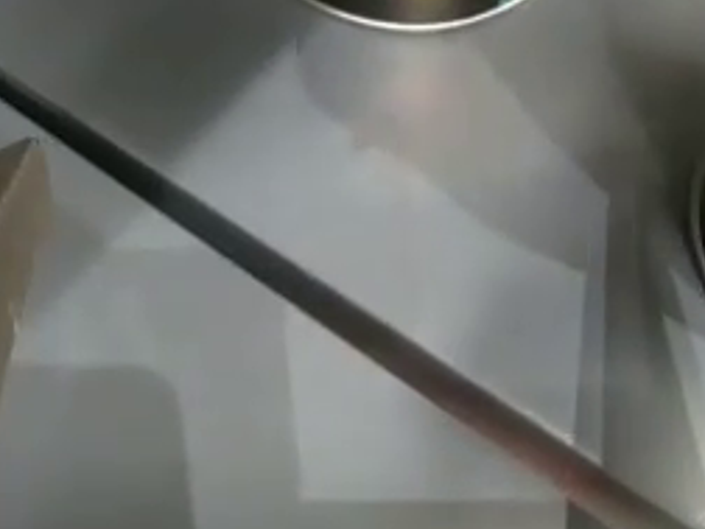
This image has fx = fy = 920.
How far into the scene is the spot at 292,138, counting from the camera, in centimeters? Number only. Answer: 17.1
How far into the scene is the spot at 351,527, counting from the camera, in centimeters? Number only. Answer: 13.8
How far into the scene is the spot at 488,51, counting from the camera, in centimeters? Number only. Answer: 18.3
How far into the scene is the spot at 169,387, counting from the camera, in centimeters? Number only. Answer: 14.7
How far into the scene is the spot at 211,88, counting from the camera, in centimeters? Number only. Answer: 17.5
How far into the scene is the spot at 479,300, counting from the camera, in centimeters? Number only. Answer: 15.7
